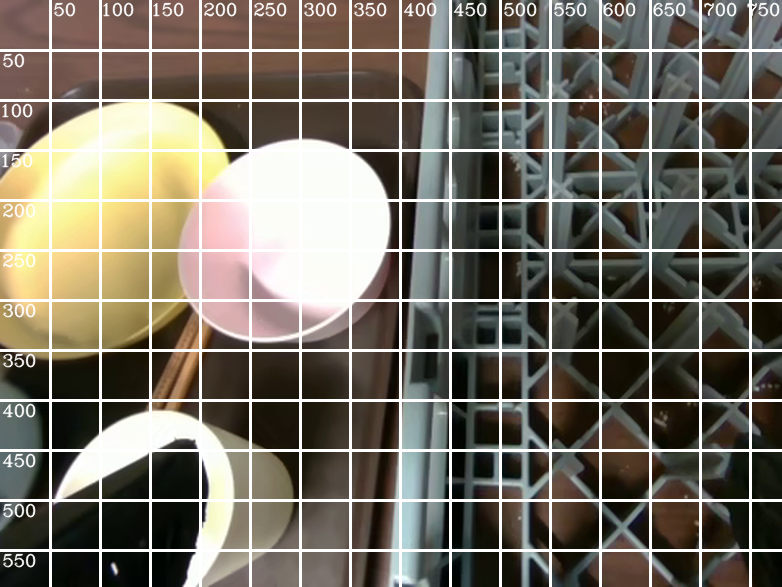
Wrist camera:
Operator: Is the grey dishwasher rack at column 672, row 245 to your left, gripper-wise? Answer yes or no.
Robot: no
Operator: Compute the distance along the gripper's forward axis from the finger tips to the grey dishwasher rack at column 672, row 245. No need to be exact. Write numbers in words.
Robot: seven inches
